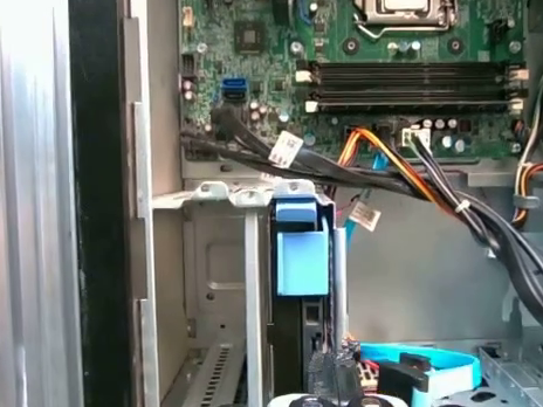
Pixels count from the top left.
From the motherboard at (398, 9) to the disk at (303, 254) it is 21 cm.
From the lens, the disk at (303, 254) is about 19 cm away.
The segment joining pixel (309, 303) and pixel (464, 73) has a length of 21 cm.
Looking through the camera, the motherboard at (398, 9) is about 31 cm away.
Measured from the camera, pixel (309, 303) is 20 cm away.
